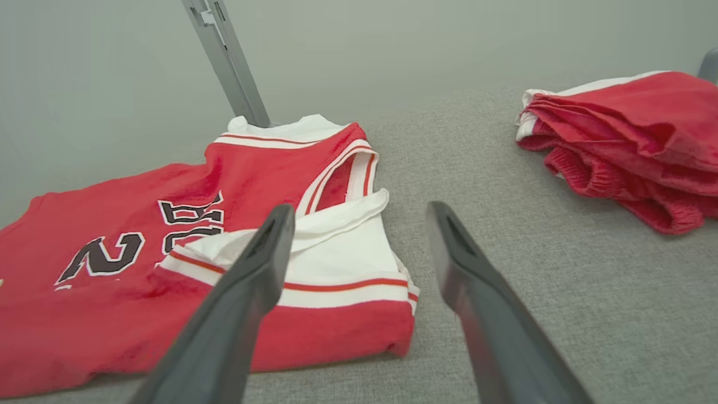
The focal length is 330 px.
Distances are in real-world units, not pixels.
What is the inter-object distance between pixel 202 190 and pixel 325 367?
21.2 centimetres

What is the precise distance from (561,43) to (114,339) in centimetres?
81.7

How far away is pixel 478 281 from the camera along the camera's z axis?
7.9 centimetres

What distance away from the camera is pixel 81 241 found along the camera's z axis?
304 millimetres

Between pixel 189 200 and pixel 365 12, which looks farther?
pixel 365 12

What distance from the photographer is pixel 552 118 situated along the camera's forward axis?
24.1cm

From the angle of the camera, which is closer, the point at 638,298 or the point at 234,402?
the point at 234,402

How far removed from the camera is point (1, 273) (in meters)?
0.29

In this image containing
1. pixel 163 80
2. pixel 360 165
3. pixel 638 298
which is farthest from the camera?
pixel 163 80

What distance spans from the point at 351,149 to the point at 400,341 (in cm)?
16.8

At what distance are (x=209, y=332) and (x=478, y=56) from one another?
0.73m

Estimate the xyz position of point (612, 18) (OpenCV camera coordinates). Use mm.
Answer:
(489, -353, 617)

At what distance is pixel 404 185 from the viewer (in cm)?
27.8

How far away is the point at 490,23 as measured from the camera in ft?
2.05

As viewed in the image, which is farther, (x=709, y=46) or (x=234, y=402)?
(x=709, y=46)

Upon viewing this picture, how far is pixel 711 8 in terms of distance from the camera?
1.971 ft

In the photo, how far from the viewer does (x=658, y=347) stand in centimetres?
15.9

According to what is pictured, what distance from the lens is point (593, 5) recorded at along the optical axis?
602 millimetres

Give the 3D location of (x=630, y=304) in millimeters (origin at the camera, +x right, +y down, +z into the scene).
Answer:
(142, 53, 175)

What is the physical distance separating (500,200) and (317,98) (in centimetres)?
56.4

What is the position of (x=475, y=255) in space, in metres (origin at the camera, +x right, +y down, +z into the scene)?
(0.030, 0.014, 0.087)

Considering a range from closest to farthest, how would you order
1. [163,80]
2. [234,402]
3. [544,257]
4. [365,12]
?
[234,402] < [544,257] < [365,12] < [163,80]

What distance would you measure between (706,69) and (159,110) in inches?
47.40
